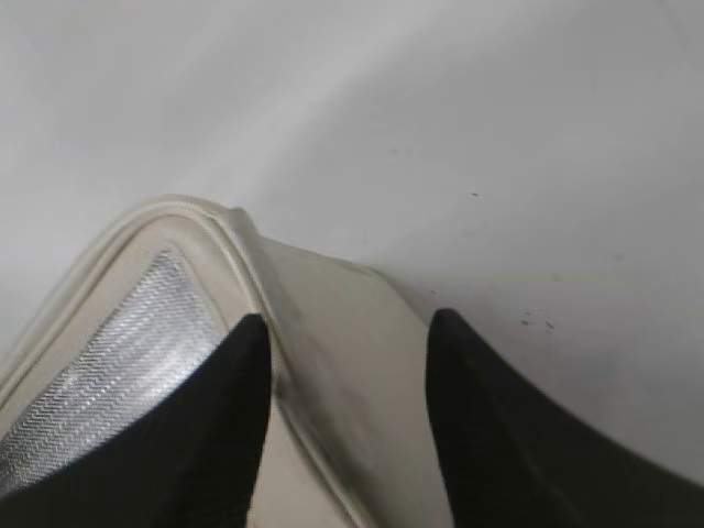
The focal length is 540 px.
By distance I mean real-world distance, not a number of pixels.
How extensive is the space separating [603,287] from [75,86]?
1.043 ft

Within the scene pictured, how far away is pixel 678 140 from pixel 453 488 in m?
0.148

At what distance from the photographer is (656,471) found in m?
0.064

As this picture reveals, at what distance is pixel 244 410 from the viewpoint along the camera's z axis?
3.77 inches

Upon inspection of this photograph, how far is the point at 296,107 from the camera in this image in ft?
0.868

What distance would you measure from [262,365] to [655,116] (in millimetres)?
163

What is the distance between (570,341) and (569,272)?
2.5 centimetres

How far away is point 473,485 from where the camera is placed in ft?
0.282

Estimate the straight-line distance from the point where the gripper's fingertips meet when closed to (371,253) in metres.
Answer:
0.111

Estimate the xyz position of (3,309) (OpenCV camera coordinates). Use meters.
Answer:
(-0.212, 0.040, 0.329)

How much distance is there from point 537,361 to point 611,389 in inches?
0.96

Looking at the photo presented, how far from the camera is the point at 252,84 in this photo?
0.279 metres

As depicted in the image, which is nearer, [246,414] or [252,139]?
[246,414]

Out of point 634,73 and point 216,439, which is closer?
point 216,439

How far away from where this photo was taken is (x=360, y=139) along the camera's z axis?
246 millimetres

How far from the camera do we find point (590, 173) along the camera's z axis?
198 mm

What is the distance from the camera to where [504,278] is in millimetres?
203

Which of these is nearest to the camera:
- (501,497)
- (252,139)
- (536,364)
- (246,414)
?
(501,497)

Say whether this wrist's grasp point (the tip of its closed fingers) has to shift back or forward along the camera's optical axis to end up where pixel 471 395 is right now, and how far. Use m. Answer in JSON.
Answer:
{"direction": "back", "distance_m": 0.034}

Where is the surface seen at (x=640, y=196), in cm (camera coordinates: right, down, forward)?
(9.9, -1.7, 18.8)

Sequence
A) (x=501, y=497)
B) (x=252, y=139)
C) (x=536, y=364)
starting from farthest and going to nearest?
(x=252, y=139) → (x=536, y=364) → (x=501, y=497)

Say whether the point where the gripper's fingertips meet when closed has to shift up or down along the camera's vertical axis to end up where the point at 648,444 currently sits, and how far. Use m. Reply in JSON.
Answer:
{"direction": "down", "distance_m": 0.039}

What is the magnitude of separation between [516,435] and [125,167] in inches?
11.26

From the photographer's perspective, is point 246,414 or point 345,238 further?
point 345,238

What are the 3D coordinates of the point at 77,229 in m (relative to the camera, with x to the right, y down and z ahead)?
(-0.159, -0.008, 0.313)

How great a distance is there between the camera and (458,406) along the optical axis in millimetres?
94

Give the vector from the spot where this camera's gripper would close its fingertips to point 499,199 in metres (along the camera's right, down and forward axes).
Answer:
(0.058, -0.043, 0.091)
